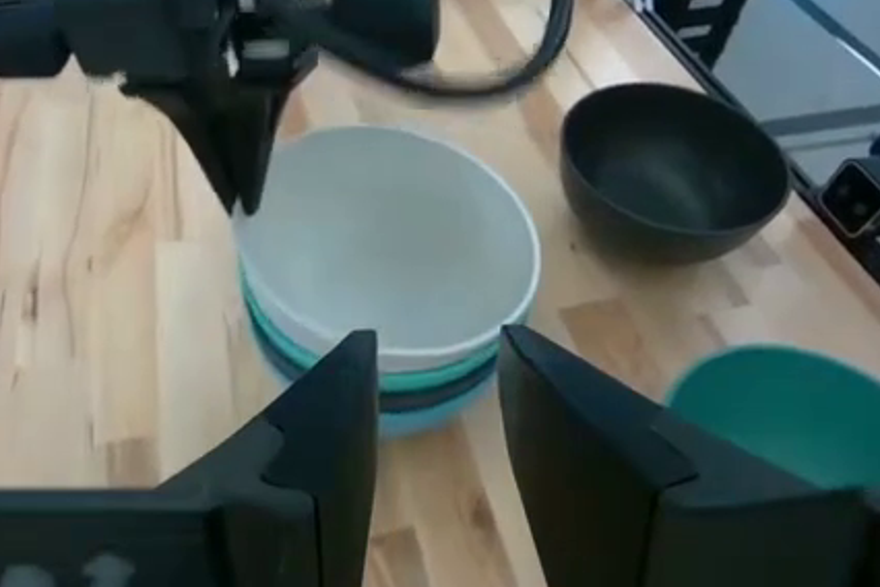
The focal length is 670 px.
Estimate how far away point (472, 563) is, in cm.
34.7
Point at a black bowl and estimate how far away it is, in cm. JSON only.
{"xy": [672, 164], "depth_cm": 50.5}
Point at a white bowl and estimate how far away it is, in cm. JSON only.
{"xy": [389, 240], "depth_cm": 36.7}
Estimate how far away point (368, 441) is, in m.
0.089
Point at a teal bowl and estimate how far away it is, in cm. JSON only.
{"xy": [773, 397], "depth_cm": 37.1}
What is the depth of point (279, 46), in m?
0.270
